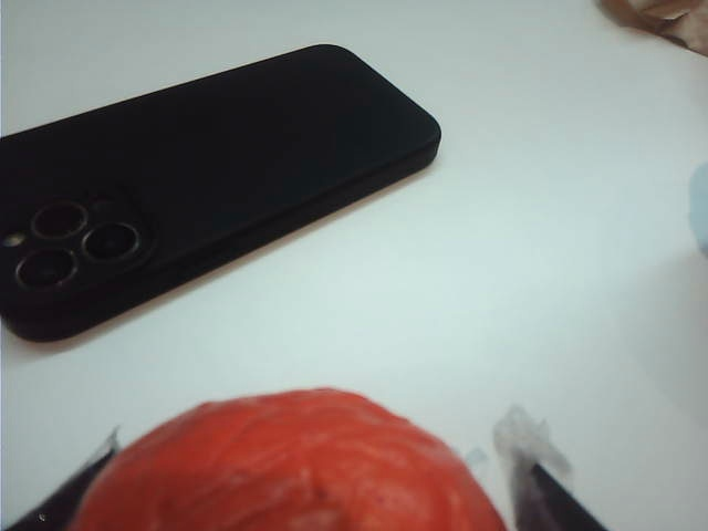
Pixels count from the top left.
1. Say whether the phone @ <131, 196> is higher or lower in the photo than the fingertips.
higher
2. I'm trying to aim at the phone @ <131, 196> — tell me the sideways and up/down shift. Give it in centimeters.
left by 6.5 and up by 2.1
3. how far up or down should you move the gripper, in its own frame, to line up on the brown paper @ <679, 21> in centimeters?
up by 6.3
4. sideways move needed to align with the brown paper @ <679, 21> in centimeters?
right by 19.2
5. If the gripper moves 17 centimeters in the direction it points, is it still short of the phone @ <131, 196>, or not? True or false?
false
